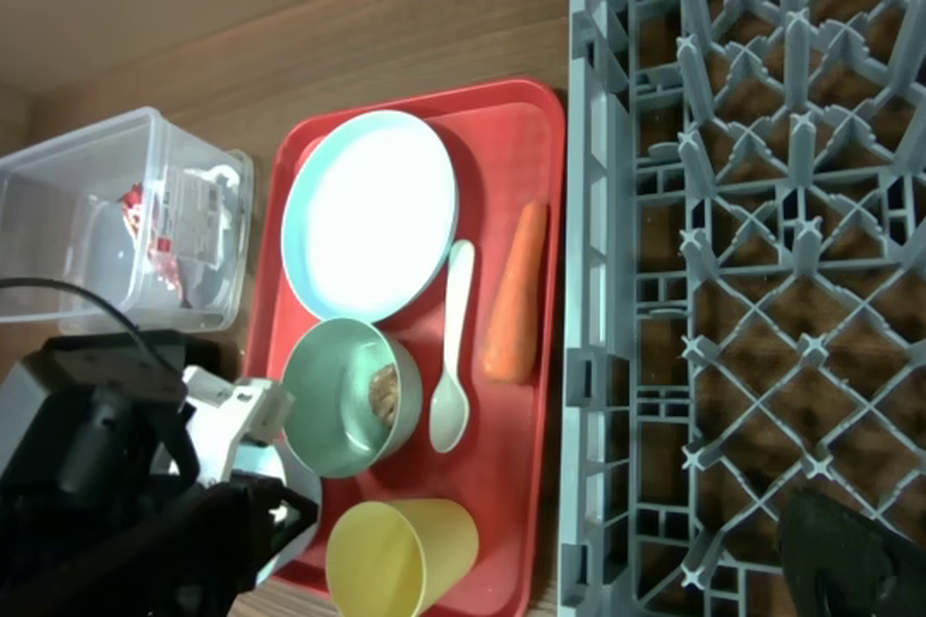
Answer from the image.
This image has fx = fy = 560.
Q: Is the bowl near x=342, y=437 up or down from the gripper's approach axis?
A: In the gripper's own frame, pointing straight at the bowl near x=342, y=437 requires the gripper to move down.
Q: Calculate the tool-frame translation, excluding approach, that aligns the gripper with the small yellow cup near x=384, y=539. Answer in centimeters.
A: Aligning the claw with the small yellow cup near x=384, y=539 in the gripper frame takes 8.5 cm left and 21.5 cm down.
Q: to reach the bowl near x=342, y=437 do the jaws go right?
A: No.
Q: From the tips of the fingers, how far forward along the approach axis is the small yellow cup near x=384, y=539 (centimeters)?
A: Ignoring sideways offset, the small yellow cup near x=384, y=539 is ahead of the fingertips along the gripper's pointing direction by 19.3 cm.
